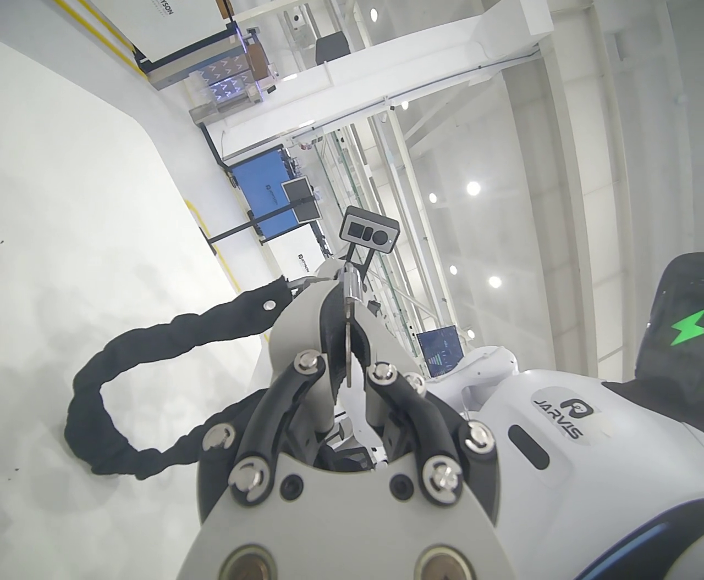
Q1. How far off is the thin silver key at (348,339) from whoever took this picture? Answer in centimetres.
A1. approx. 11.9 centimetres

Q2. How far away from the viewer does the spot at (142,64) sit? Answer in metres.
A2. approx. 2.289 metres

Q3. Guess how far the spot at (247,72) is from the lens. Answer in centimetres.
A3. approx. 286.5 centimetres

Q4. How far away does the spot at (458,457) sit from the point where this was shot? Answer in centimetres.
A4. approx. 6.7 centimetres

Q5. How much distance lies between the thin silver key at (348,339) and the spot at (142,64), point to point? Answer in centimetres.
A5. approx. 366.8 centimetres

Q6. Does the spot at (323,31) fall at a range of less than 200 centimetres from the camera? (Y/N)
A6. N

